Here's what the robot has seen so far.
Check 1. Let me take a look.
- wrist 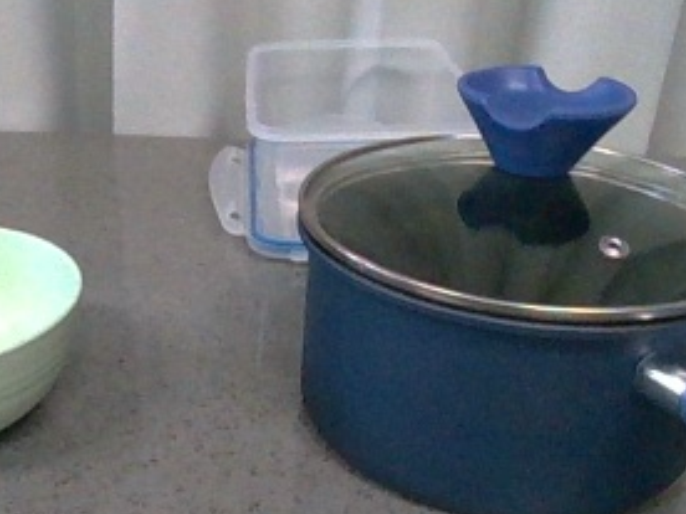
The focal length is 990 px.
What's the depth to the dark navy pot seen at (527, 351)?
31.4 centimeters
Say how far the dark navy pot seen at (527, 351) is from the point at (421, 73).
43.9 centimeters
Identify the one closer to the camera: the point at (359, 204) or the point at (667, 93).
the point at (359, 204)
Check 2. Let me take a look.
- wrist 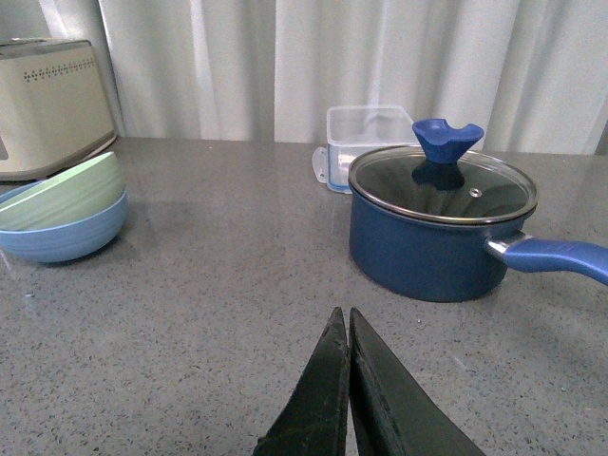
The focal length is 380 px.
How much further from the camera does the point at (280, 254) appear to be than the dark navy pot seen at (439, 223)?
11.6 centimeters
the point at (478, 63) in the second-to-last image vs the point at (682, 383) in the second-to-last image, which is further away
the point at (478, 63) in the second-to-last image
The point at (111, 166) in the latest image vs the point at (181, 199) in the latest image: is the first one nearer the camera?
yep
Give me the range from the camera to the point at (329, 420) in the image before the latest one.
37.8 centimeters
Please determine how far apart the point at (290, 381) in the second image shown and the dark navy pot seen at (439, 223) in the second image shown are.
15.7 centimeters
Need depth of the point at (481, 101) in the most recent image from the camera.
64.1 centimeters
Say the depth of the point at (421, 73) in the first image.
72.5 centimeters
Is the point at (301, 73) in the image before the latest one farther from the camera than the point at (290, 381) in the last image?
yep
